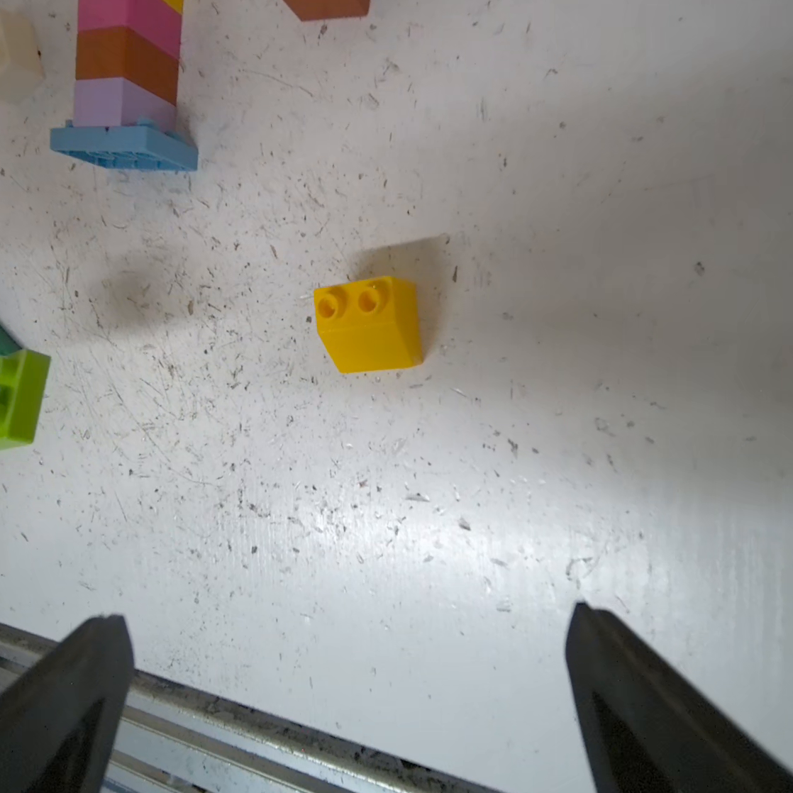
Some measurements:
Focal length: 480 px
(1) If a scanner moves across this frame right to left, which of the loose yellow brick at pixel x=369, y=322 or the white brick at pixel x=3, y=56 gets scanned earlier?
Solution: the loose yellow brick
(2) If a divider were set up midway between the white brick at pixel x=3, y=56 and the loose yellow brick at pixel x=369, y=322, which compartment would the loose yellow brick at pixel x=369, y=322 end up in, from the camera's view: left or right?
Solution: right
